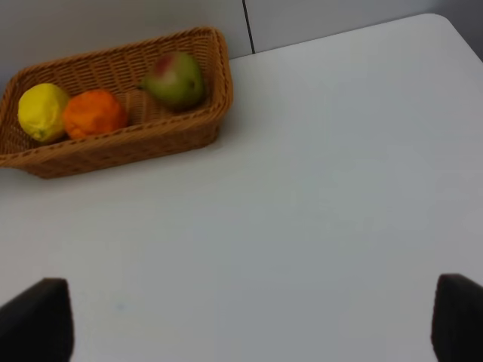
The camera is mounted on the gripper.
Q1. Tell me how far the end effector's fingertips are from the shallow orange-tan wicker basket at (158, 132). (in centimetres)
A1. 39.5 centimeters

